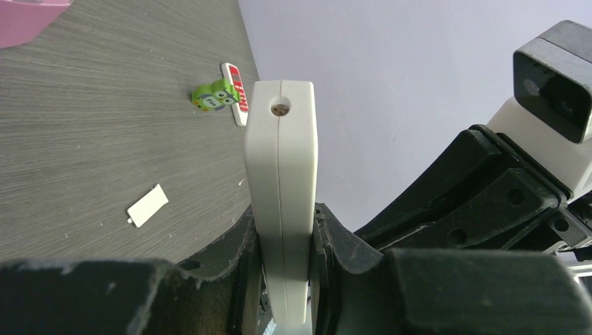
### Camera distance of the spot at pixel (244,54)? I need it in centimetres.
77.2 centimetres

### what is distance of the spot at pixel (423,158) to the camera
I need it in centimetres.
80.5 centimetres

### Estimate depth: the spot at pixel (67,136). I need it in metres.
0.280 metres

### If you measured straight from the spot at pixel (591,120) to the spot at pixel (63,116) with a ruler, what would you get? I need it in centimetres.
37.8 centimetres

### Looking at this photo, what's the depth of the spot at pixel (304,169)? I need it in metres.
0.082 metres

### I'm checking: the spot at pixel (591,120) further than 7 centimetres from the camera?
yes

